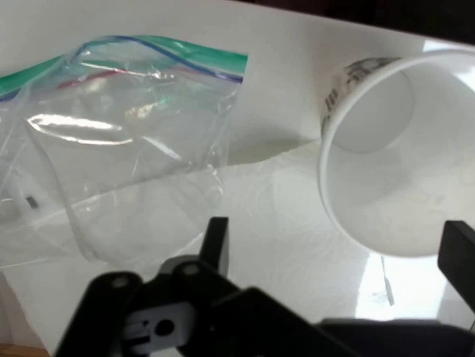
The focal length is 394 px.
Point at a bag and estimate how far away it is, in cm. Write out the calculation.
Position in the image: (116, 151)
Edges: (2, 139), (220, 181)
Size in the image = √((220 − 2)² + (181 − 139)²) = 222 px
Real size ≈ 15.4 cm
Distance from the camera = focal length × real size ÷ size in the image = 394 × 15.4 ÷ 222 = 27.3 cm
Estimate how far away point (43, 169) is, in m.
0.28
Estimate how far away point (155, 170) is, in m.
0.28
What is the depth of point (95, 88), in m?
0.26
